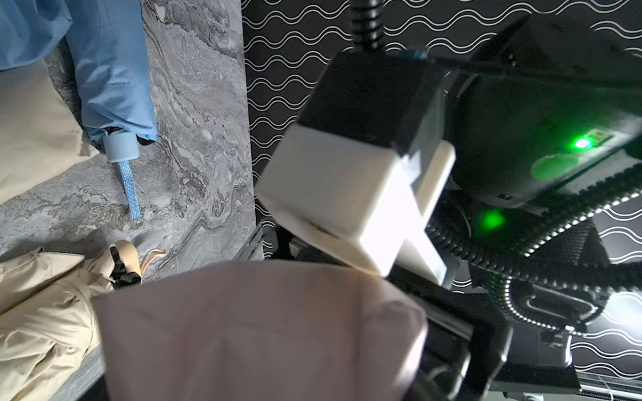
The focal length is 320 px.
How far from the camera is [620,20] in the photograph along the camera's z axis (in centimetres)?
60.4

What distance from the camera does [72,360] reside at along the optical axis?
19.8 cm

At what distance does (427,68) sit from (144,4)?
0.373 meters

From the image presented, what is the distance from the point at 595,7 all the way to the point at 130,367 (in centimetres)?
79.7

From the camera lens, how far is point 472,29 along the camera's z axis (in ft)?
2.075

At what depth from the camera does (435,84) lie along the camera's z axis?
0.283ft

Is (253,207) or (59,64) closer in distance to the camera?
(59,64)

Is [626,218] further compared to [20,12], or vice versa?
[626,218]

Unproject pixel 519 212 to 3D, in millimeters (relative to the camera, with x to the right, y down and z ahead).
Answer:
(87, 5, 161)

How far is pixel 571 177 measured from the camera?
0.142 m

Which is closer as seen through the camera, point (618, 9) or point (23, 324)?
point (23, 324)

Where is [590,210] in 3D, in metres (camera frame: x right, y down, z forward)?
(0.102, 0.003, 0.144)

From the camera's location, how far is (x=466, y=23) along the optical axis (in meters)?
0.631

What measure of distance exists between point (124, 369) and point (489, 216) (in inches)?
6.44

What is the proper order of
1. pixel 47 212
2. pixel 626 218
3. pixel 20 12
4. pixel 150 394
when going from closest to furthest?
pixel 150 394, pixel 20 12, pixel 47 212, pixel 626 218

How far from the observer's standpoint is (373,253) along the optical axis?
82 millimetres

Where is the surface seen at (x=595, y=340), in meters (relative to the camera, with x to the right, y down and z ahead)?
(0.528, 0.260, 0.740)

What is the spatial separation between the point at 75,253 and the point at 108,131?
10.7cm

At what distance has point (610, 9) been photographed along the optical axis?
60.3 centimetres

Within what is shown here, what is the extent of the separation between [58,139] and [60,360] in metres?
0.141

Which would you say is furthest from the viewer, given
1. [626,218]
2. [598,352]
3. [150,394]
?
[598,352]

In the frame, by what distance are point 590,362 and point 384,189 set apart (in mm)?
904

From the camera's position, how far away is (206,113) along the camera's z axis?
48.4cm
